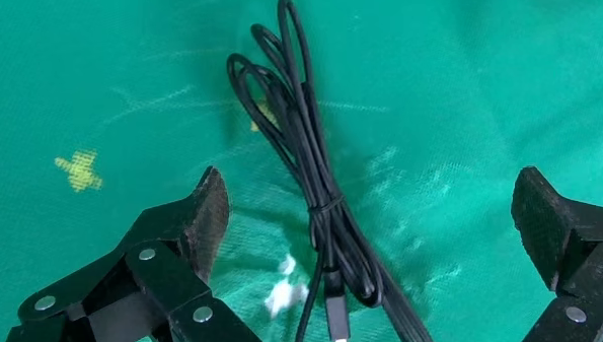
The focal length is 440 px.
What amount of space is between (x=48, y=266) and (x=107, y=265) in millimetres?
85

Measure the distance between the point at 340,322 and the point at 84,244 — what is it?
0.331 feet

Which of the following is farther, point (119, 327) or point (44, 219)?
point (44, 219)

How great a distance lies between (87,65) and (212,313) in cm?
12.8

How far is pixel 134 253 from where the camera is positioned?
108 millimetres

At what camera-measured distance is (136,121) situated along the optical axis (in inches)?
6.98

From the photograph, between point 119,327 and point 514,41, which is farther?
point 514,41

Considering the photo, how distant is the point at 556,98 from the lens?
0.191 m

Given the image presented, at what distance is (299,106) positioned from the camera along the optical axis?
169 millimetres

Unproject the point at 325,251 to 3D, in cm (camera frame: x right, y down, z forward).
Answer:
(1.0, 3.0, 16.9)

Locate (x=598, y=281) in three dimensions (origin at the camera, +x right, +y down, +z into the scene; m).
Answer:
(0.062, 0.023, 0.087)

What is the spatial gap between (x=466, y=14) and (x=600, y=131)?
8.4 centimetres

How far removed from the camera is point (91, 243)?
0.576ft

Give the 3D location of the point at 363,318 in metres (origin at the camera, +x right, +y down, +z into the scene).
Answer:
(0.025, 0.059, 0.179)

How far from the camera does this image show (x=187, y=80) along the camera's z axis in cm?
17.8

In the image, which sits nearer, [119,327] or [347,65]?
[119,327]

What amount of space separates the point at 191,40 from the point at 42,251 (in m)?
0.097

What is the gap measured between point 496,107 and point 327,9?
0.276ft

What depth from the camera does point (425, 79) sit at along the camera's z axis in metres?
0.183

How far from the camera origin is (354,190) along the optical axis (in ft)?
0.580

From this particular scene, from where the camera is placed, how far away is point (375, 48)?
18.1 cm
